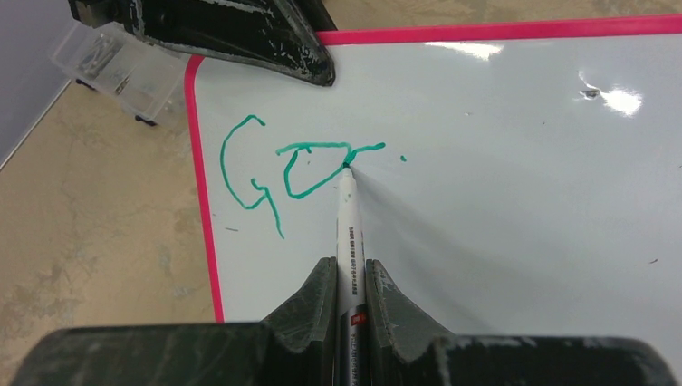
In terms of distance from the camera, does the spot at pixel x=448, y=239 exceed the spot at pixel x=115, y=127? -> nope
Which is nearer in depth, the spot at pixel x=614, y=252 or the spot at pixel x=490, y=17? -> the spot at pixel x=614, y=252
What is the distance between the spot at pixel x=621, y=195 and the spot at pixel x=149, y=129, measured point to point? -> 44 cm
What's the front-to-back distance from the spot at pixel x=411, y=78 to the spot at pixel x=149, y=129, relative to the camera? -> 28 cm
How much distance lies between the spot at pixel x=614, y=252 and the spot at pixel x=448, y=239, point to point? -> 6 cm
